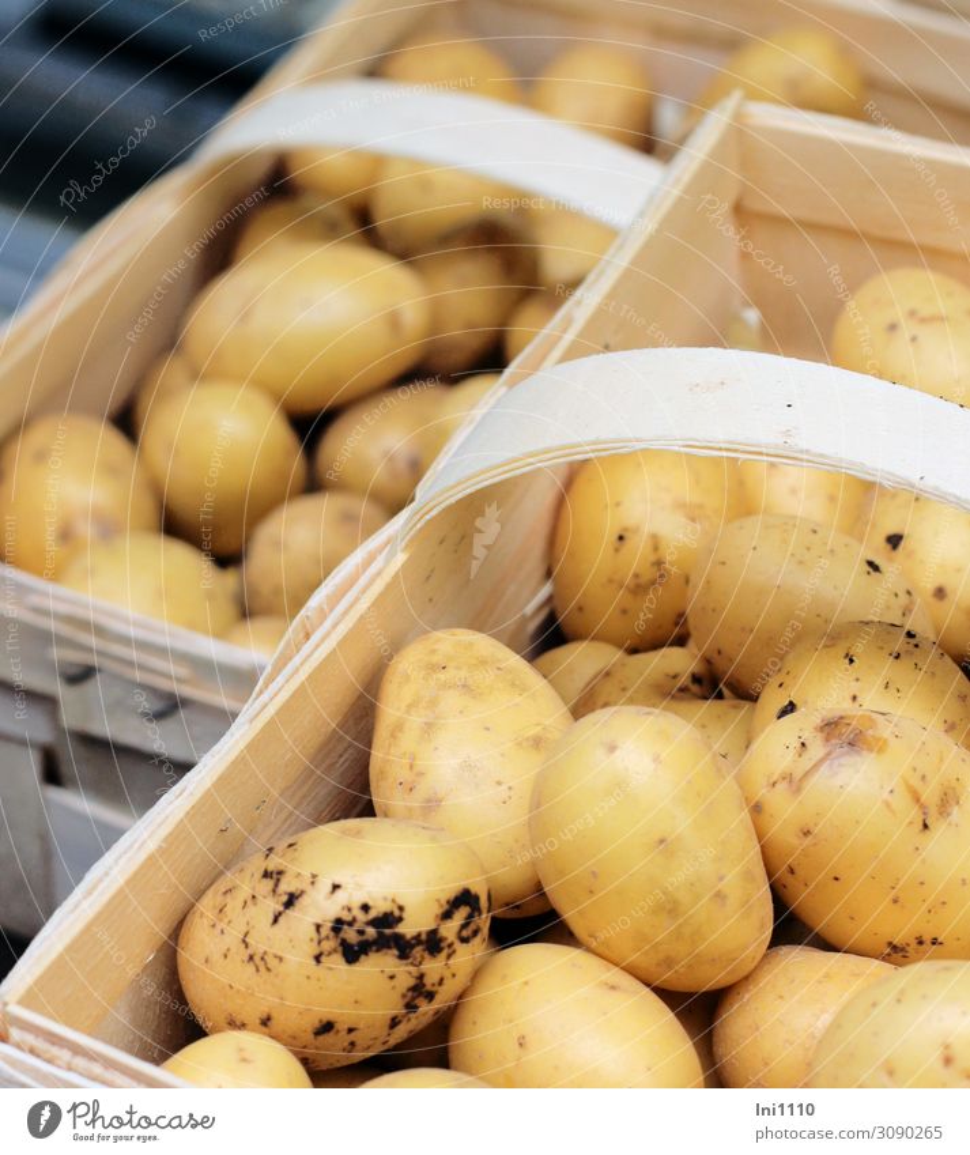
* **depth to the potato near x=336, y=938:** 501 mm
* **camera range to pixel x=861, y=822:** 513 mm
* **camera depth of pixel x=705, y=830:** 507 mm
